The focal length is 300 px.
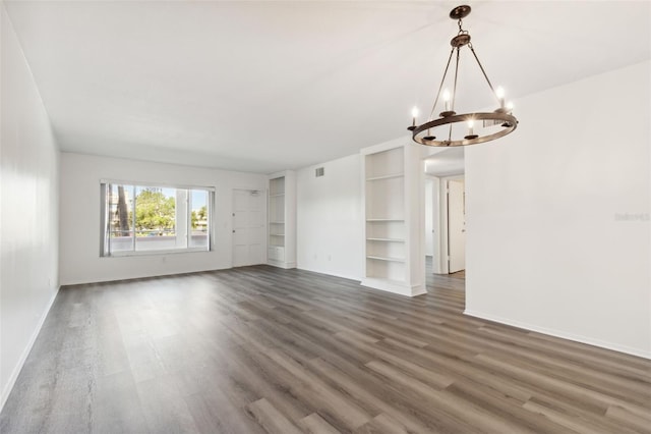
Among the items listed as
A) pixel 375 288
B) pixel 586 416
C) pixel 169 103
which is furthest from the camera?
pixel 375 288

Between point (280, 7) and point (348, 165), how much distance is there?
4.53 m

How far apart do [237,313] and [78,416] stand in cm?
217

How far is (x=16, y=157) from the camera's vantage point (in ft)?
7.69

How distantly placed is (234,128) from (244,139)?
54cm

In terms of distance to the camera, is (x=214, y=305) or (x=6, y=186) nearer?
(x=6, y=186)

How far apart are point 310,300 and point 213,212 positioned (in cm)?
433

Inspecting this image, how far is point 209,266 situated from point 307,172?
3471mm

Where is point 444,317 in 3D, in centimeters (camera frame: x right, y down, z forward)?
(152, 129, 384)

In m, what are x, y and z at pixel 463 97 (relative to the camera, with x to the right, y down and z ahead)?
(1.55, -1.35, 3.38)

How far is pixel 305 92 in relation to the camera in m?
3.27

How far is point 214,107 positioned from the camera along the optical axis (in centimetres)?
366

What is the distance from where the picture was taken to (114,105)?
3570 millimetres

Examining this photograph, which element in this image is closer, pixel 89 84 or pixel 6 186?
pixel 6 186

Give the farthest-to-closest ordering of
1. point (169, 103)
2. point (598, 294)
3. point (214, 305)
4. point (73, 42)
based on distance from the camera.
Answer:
point (214, 305)
point (169, 103)
point (598, 294)
point (73, 42)

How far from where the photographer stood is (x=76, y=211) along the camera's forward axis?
5.99 meters

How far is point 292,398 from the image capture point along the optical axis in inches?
82.4

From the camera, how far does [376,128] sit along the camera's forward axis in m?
4.55

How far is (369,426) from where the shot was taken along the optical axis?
1797 millimetres

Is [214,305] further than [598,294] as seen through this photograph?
Yes

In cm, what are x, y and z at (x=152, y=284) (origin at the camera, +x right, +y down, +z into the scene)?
(-343, 134, 593)

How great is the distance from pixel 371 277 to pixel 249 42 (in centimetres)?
442

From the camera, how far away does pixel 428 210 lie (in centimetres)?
973
